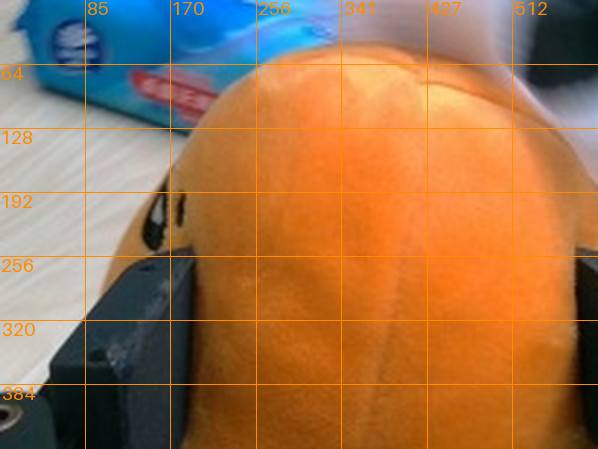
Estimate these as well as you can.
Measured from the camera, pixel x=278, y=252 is 8.3cm away.
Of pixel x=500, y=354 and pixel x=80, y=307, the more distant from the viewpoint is pixel x=80, y=307.
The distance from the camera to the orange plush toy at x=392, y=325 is 8.0cm.
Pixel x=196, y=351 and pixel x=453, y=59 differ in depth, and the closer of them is pixel x=196, y=351.
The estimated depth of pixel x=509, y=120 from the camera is 9.0cm.
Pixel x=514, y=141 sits 8.9cm from the camera.
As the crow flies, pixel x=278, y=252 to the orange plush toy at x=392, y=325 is 1.7cm.
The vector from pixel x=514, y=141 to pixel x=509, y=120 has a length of 0.3cm.
